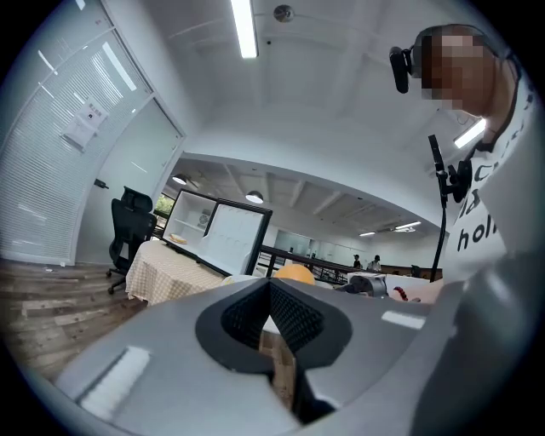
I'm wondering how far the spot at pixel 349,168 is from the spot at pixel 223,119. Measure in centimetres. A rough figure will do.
250 centimetres.
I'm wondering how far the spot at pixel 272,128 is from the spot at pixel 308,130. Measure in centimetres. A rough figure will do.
64 centimetres.
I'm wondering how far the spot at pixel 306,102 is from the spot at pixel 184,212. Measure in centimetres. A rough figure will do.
293 centimetres.
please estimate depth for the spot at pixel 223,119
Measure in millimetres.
2085 millimetres.
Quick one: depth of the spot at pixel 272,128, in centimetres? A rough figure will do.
199 centimetres.
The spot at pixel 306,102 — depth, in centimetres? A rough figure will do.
206 centimetres.
